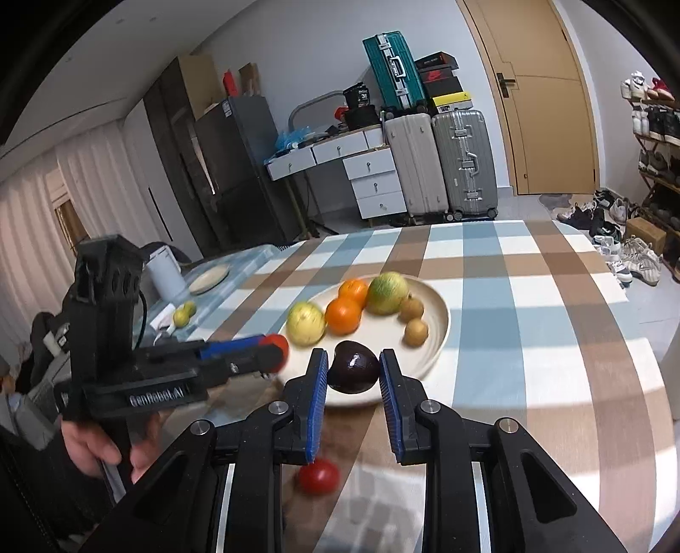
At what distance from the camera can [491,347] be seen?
0.21 metres

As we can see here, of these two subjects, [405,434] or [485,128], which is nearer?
[405,434]

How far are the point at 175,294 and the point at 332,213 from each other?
1575 mm

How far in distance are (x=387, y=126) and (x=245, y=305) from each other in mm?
1478

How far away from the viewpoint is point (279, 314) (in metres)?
0.38

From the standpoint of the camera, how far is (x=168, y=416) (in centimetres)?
24.8

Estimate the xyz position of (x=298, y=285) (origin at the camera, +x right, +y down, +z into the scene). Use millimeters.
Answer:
(-91, -17, 435)

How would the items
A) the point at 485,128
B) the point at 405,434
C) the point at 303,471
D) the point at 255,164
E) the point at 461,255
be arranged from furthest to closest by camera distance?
the point at 255,164, the point at 485,128, the point at 461,255, the point at 303,471, the point at 405,434

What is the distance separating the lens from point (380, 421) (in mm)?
191

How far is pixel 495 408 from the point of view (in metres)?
0.16

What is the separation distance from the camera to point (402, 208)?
5.573ft

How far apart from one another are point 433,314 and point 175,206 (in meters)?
3.11

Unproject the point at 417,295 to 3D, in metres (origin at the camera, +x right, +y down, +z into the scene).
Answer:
(0.074, 0.000, 0.292)

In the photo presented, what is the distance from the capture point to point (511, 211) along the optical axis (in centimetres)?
152.0

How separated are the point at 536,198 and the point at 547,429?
216.3 centimetres

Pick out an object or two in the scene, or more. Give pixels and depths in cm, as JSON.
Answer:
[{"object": "small green fruit", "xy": [185, 316], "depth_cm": 64.8}, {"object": "dark purple plum", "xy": [355, 374], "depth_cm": 11.4}]

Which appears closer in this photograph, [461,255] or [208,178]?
[461,255]

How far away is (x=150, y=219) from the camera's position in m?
2.46
